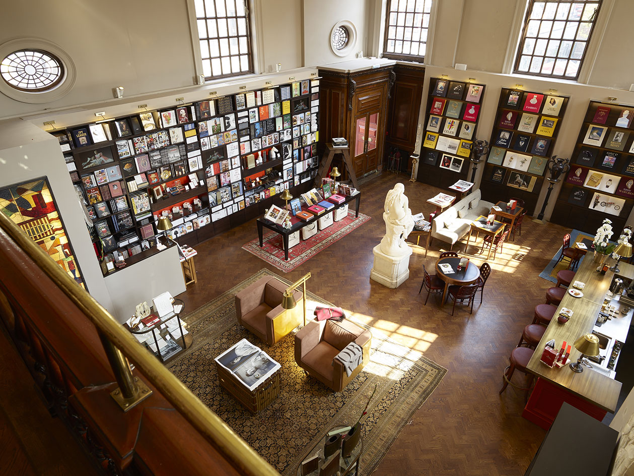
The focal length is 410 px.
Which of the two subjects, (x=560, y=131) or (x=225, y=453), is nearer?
(x=225, y=453)

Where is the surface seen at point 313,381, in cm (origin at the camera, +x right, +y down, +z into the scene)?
(-5, 217, 613)

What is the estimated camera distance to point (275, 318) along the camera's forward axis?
6434mm

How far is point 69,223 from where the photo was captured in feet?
19.1

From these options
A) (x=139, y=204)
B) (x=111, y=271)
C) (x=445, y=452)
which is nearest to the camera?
(x=445, y=452)

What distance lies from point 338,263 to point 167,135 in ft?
14.3

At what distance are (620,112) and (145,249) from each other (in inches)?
414

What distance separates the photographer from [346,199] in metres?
9.97

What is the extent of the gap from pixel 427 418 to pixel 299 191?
723 centimetres

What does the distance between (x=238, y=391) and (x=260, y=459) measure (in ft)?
17.0

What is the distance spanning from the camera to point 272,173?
34.8 ft

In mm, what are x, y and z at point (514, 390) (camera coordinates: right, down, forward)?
(2956, 2273, 6094)

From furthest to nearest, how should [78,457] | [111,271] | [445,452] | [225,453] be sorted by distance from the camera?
[111,271]
[445,452]
[78,457]
[225,453]

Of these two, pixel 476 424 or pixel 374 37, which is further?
pixel 374 37

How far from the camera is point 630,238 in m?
9.10

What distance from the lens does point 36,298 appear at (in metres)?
1.52

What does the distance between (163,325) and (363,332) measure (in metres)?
3.09

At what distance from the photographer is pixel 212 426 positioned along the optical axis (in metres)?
0.84

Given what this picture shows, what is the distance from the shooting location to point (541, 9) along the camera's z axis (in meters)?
9.51

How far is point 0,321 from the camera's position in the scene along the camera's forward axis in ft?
6.23

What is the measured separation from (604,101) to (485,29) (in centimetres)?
331

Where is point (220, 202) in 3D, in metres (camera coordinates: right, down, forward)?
(-2.26, -0.82, 9.51)

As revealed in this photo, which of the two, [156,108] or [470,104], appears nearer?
[156,108]
